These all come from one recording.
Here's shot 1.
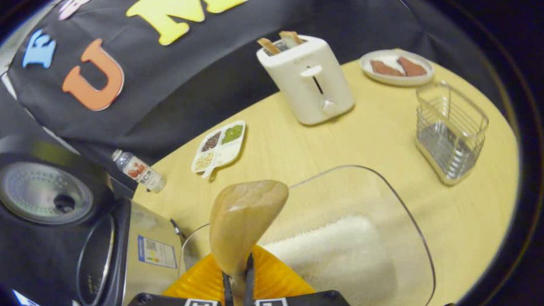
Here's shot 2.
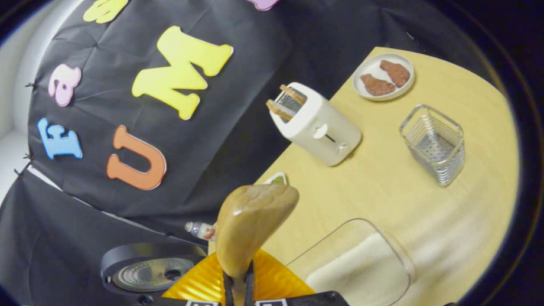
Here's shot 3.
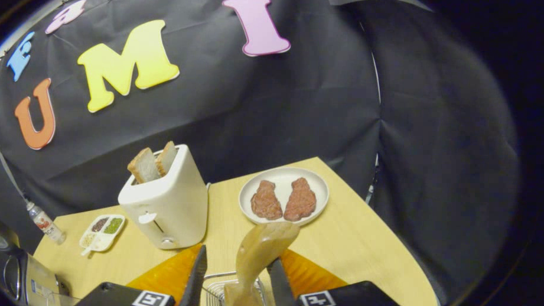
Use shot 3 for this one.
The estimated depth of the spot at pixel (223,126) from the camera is 60.6 centimeters.
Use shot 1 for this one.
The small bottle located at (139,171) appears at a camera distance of 43.1 centimeters.
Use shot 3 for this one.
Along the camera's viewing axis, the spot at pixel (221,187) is 49.5 centimeters out.
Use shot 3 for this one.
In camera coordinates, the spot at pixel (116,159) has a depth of 50.2 centimeters.
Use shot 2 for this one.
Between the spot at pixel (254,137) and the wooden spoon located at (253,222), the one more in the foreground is the wooden spoon located at (253,222).
